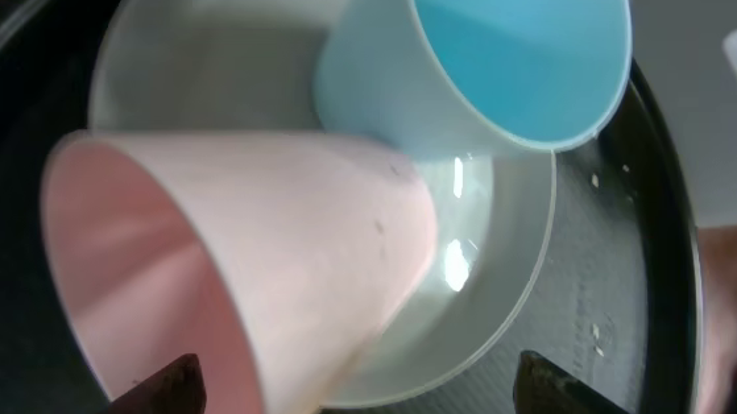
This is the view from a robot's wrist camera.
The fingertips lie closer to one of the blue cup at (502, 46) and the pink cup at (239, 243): the pink cup.
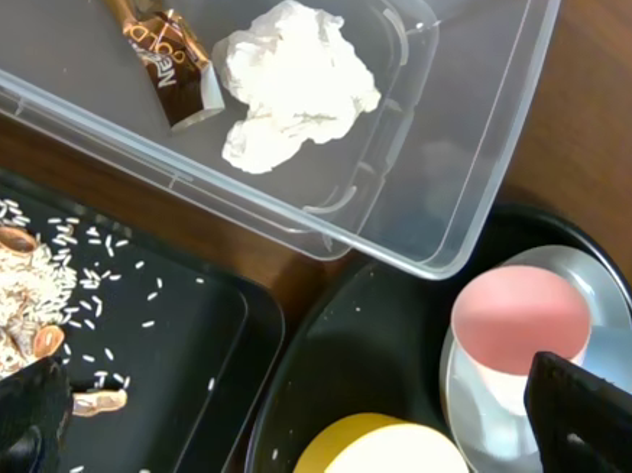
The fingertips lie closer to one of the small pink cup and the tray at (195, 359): the tray.
